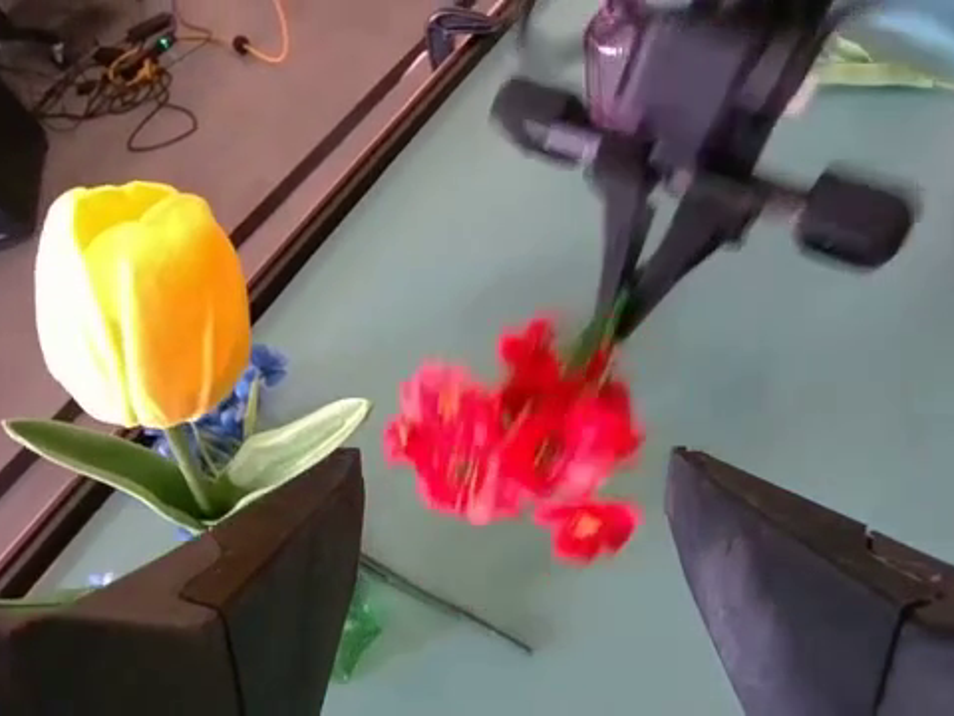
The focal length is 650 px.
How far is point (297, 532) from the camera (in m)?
0.075
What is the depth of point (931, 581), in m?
0.062
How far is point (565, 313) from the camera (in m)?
0.456
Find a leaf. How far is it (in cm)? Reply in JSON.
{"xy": [94, 454], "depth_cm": 15.8}
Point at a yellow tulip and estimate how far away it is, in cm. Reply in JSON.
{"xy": [144, 327], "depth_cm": 10.2}
